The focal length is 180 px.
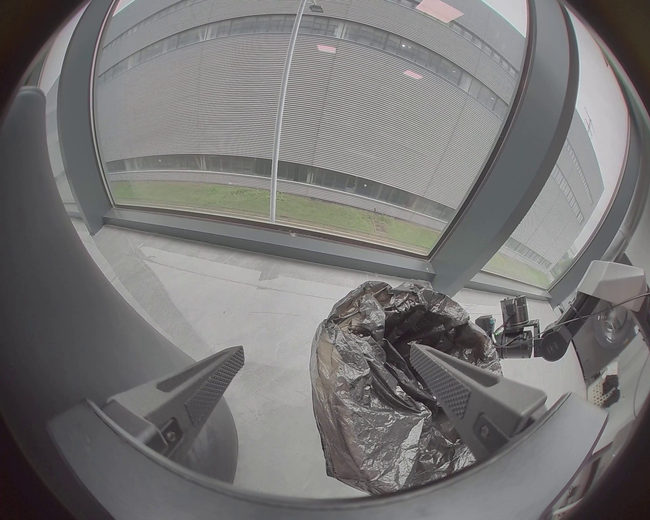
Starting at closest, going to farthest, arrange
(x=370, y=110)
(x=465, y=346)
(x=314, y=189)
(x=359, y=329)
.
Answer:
(x=359, y=329) → (x=465, y=346) → (x=370, y=110) → (x=314, y=189)

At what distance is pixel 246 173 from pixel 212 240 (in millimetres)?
229

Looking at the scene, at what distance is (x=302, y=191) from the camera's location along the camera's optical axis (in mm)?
475

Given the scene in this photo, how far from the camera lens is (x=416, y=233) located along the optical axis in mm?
549

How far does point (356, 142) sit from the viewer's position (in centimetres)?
38.1

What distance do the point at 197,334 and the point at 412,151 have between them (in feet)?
2.22

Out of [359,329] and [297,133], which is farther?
[297,133]

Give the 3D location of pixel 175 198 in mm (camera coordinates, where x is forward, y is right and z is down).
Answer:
(469, -516, -217)

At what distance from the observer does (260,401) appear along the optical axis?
26.3 cm

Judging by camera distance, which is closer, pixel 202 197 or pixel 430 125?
pixel 430 125

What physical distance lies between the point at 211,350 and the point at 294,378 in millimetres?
185

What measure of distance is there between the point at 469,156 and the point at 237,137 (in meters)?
0.63

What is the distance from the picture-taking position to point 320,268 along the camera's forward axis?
0.52 m

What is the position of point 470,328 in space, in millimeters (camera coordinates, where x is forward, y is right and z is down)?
(184, 192, 89)

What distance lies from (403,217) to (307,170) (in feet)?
1.04

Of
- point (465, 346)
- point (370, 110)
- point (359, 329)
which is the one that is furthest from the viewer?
point (370, 110)

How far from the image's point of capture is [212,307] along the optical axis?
367 millimetres

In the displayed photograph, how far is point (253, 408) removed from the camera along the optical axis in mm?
251

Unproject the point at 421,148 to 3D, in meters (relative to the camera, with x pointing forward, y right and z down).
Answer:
(0.370, 0.247, -0.292)

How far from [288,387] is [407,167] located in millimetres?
587

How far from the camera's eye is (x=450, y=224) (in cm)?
49.6

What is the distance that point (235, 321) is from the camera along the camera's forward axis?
14.15 inches

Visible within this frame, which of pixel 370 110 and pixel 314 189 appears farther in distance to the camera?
pixel 314 189
